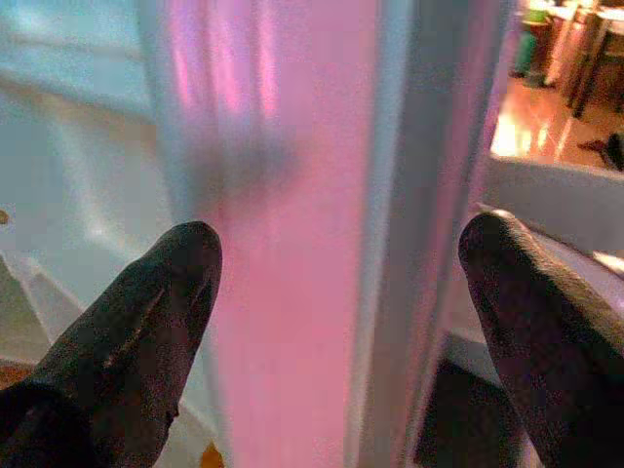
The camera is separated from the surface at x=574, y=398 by 6 cm.
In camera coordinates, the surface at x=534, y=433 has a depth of 7 cm.
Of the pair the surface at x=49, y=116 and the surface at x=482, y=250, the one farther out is the surface at x=49, y=116.
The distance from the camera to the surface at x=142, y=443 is 6 cm.
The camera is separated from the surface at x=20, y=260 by 39 cm.
